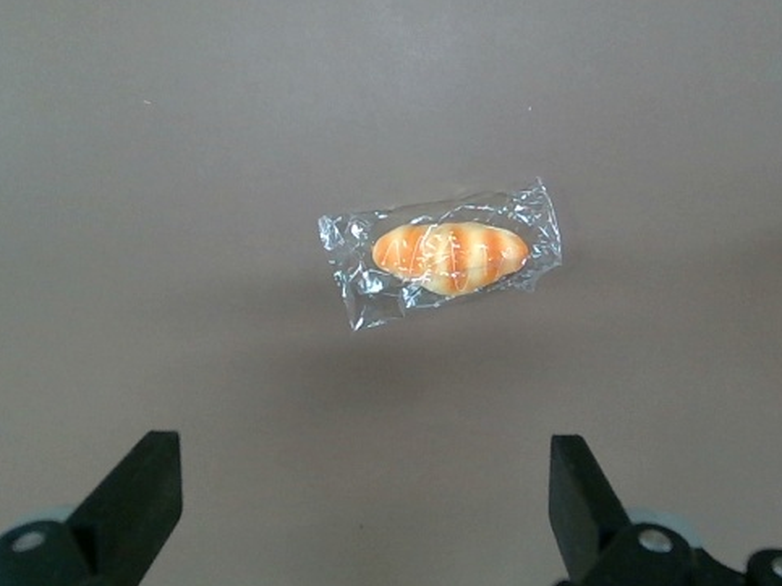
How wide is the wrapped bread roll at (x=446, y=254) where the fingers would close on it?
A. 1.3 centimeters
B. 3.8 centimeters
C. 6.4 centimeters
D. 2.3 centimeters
C
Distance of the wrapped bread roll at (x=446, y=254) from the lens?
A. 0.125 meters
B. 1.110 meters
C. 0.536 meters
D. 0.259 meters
C
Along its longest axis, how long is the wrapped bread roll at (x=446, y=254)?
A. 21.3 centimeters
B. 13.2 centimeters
B
